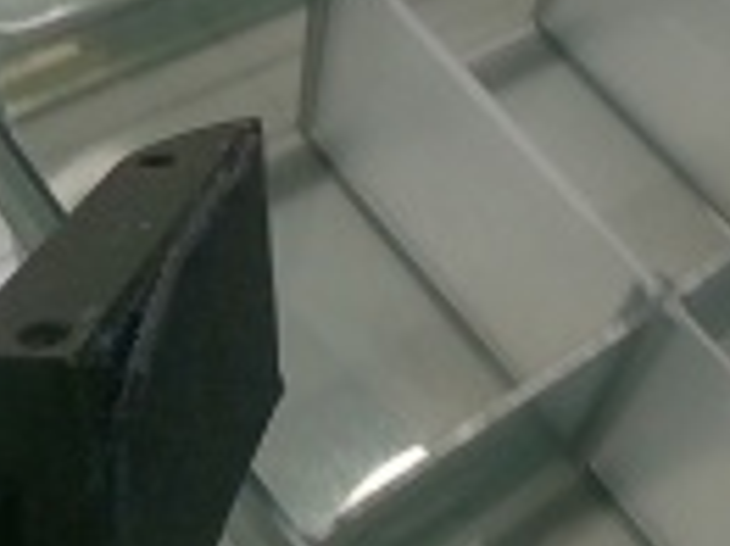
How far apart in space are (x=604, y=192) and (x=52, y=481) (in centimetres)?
13.6

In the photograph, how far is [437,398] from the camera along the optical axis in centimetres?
16.8

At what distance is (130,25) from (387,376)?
0.190ft

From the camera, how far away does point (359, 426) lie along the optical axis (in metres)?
0.165

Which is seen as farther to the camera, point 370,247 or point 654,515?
point 370,247

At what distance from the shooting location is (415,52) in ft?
0.493

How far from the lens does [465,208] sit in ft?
0.520

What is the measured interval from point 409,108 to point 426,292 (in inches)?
1.20

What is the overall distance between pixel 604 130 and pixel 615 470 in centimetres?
6.4

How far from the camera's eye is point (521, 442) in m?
0.144

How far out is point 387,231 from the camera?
181mm

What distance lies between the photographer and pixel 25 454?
71mm

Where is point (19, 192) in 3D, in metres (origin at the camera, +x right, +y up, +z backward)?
(-0.035, 0.009, -0.132)

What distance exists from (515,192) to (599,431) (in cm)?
3.4

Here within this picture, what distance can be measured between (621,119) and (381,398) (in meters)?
0.066

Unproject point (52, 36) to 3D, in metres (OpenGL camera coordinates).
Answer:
(-0.035, 0.027, -0.144)

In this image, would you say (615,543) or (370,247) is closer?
(615,543)

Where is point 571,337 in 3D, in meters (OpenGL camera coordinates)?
(0.026, -0.008, -0.151)

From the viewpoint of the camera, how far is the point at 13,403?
0.228ft

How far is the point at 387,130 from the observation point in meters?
0.165
